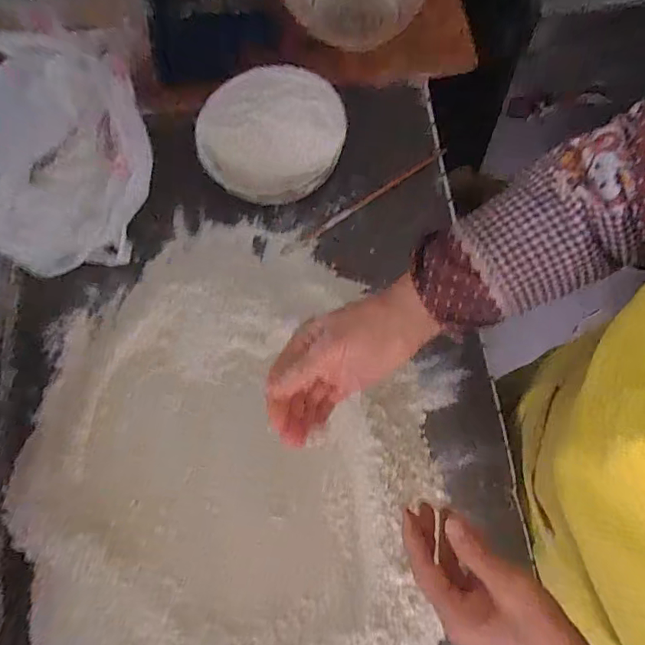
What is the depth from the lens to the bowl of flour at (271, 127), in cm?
64.6
